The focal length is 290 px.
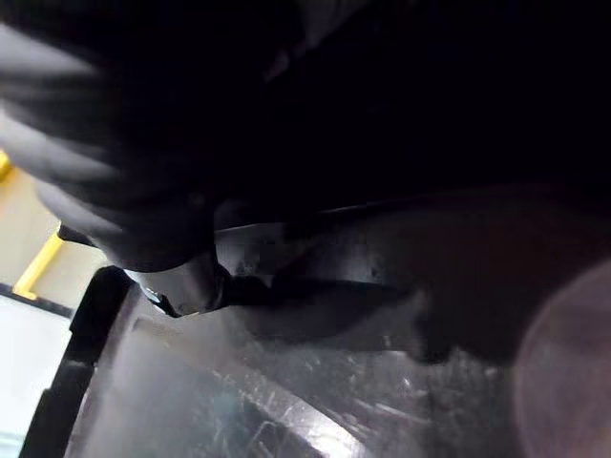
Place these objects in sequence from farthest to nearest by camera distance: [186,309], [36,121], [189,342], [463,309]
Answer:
1. [189,342]
2. [186,309]
3. [463,309]
4. [36,121]

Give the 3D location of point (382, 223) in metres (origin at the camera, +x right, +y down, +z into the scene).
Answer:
(0.025, -0.005, 0.086)

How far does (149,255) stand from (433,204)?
0.244 feet

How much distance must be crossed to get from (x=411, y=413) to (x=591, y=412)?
3.0 cm

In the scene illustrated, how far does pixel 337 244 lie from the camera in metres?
0.093

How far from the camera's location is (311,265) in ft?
0.313

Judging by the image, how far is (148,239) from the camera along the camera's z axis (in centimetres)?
6.2

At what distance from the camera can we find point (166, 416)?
113mm

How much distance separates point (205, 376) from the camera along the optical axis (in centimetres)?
10.6

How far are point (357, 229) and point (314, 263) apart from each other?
0.018 meters

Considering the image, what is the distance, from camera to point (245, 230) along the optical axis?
4.86 inches

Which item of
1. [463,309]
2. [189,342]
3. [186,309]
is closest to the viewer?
[463,309]

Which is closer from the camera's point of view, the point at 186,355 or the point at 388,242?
the point at 388,242

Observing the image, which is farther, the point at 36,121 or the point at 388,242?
the point at 388,242

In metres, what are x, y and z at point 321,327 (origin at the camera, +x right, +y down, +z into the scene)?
(0.006, 0.026, 0.084)

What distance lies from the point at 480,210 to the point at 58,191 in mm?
91

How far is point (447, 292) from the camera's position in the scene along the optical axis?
0.067 meters

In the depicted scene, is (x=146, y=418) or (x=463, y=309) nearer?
(x=463, y=309)

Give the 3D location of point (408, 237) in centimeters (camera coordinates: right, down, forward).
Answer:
(3.0, -0.1, 7.9)

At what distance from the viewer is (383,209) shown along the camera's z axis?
0.289ft

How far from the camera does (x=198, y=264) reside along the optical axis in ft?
0.261

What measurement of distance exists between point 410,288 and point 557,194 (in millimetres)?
37
